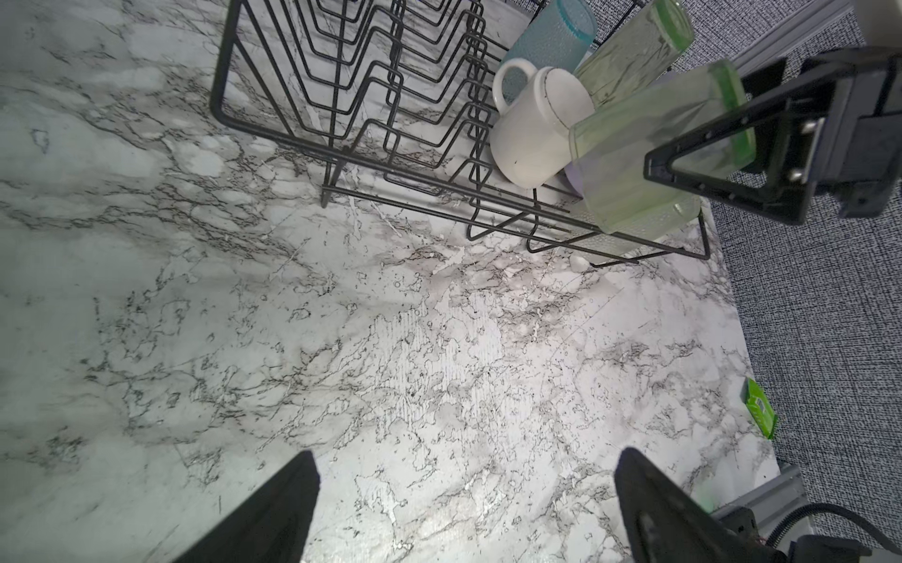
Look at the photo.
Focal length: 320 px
Operator: how far is the handle @ 518,63 in front of gripper along the direction its pointing
[cm]
Robot: Approximately 30 centimetres
Operator: Can you see if the cup @ 531,132 is left of the fingertips?
Robot: No
Operator: how far in front of the tool tip is the cup @ 531,132, along the approach
[cm]
Robot: Approximately 27 centimetres
Operator: Would you need to slide right to line up with the handle @ 518,63?
Robot: Yes
